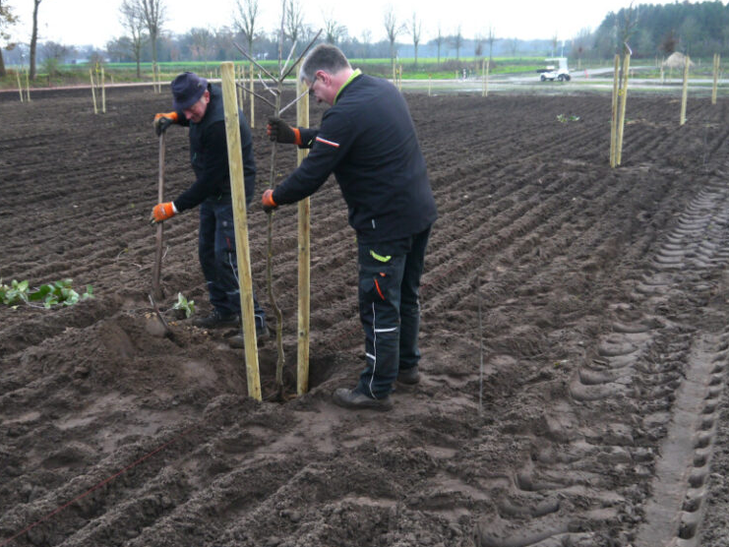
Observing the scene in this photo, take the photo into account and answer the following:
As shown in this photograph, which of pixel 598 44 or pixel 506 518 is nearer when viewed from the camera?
pixel 506 518

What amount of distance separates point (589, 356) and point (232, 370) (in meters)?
2.59

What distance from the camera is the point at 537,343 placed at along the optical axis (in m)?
5.27

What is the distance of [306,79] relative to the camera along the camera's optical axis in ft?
13.2

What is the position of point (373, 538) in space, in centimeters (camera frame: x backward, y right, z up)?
(-306, 4, -119)

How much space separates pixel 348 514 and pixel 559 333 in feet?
9.47

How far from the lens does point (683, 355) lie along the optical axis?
5.10m

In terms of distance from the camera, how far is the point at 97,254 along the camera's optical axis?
724cm

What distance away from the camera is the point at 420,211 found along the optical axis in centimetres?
410

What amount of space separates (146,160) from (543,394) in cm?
1055

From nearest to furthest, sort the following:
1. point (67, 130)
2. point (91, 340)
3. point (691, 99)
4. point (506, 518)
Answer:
point (506, 518) < point (91, 340) < point (67, 130) < point (691, 99)

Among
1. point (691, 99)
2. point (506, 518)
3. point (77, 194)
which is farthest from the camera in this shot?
point (691, 99)

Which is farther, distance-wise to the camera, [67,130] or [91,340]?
[67,130]

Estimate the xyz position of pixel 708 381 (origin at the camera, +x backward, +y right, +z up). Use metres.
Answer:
(-4.69, 2.27, -0.71)

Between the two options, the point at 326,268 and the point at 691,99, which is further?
the point at 691,99

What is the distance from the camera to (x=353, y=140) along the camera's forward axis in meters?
3.89

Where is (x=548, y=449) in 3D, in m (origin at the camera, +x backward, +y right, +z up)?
(-3.91, 1.02, -0.98)

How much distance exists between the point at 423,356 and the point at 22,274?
13.6 feet

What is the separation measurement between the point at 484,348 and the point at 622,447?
140 centimetres

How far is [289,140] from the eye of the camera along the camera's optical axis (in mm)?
3977

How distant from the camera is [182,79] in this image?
4846 millimetres

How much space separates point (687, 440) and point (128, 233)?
6368 mm

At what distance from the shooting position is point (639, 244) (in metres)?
7.90
